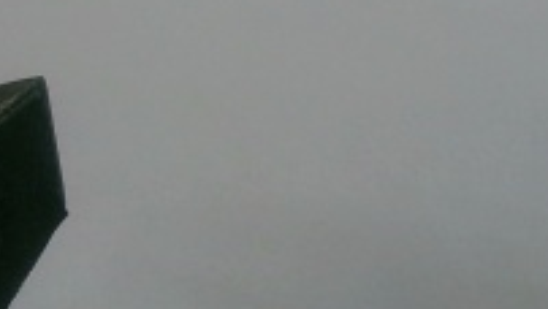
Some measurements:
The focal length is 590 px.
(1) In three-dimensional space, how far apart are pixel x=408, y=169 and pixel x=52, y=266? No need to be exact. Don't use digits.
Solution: one hundred sixteen millimetres
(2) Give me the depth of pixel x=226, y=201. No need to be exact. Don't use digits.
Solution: one hundred ninety-three millimetres
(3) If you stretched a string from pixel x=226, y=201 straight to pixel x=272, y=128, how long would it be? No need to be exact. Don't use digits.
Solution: thirty-eight millimetres
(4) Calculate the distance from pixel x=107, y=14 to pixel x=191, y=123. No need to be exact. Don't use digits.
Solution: ninety-five millimetres
